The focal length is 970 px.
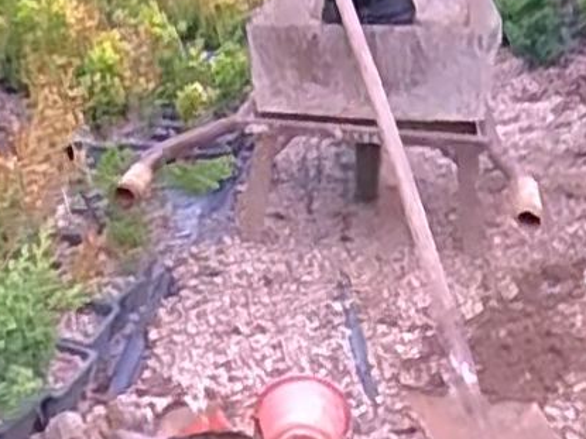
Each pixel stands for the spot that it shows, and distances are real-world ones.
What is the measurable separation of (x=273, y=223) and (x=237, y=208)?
0.350 ft

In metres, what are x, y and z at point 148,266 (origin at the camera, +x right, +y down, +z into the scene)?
(-0.283, 0.092, 1.902)

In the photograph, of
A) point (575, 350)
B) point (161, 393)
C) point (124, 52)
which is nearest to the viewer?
point (161, 393)

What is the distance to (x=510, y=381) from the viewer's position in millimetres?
1650

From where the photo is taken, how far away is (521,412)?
1.52 metres

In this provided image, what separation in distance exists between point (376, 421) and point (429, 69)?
901mm

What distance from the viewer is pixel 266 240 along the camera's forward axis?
2.32 m

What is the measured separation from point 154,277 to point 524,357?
2.335 ft

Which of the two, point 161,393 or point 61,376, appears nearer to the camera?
point 61,376

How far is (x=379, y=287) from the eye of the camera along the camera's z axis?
2.13m

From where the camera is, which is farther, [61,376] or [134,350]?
[134,350]

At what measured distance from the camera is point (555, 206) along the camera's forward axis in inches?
101.69

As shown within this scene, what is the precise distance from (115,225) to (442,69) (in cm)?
92.3

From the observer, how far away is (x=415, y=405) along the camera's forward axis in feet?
5.13

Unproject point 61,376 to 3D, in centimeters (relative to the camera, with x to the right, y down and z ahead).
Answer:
(-33.3, 22.6, 138.5)

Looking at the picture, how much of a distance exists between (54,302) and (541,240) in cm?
146.8

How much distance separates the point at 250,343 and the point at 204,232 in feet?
1.91

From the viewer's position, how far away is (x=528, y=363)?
1724mm

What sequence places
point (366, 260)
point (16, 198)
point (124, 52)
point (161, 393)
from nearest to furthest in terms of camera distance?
1. point (16, 198)
2. point (161, 393)
3. point (366, 260)
4. point (124, 52)

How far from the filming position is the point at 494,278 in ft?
6.97

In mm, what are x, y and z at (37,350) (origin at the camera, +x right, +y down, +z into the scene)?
(-320, 165, 1205)

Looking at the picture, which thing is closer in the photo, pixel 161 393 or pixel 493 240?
pixel 161 393

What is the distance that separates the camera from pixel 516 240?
2391 mm
